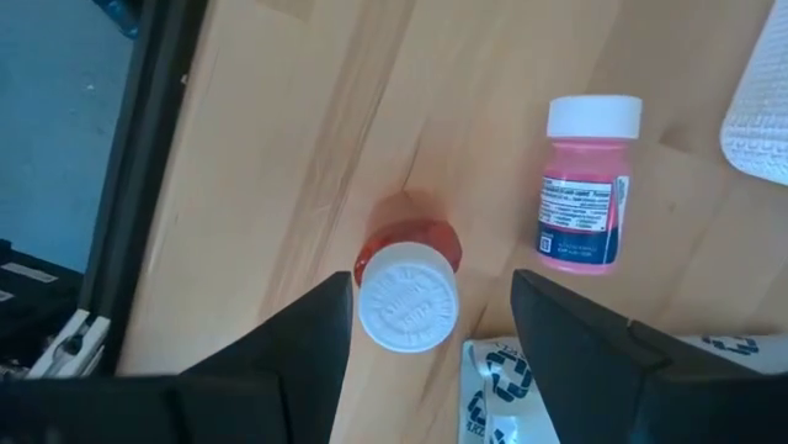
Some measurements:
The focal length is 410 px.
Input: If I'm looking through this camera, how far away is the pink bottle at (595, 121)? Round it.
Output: About 7 in.
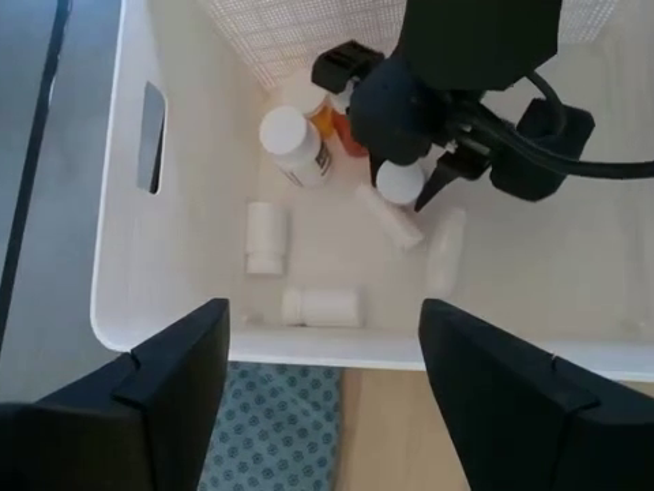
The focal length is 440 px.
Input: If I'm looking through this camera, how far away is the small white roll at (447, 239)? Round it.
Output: About 16 in.
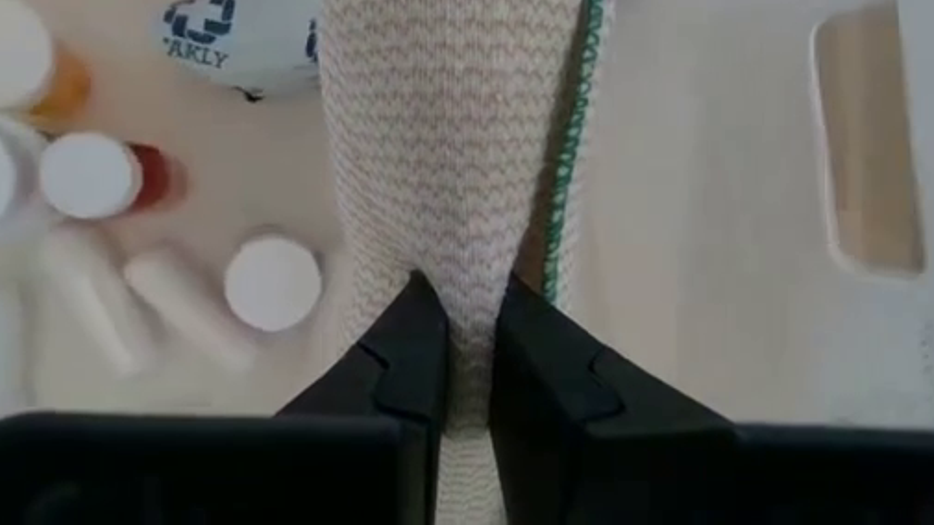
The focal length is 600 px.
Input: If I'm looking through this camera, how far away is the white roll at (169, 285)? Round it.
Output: About 12 in.
